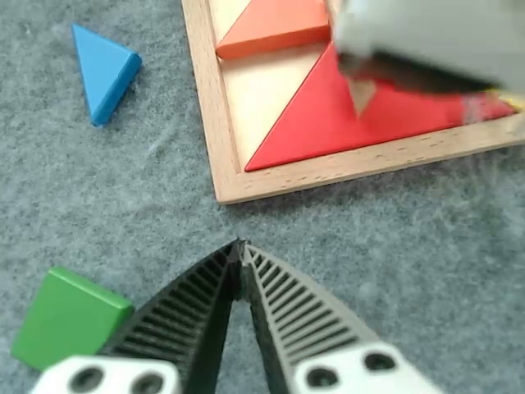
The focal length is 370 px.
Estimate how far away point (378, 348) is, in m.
0.076
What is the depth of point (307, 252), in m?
0.135
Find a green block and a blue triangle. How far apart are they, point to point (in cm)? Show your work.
Green block: pixel (66, 315), depth ≈ 13.3 cm
Blue triangle: pixel (105, 69), depth ≈ 15.0 cm
Offset in the image plane ≈ 9.4 cm
Depth offset = 15.0 - 13.3 = 1.7 cm
Straight-line distance = √(offset in the image plane² + depth offset²) = √(9.4² + 1.7²) = 9.6 cm
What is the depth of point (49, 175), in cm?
15.6
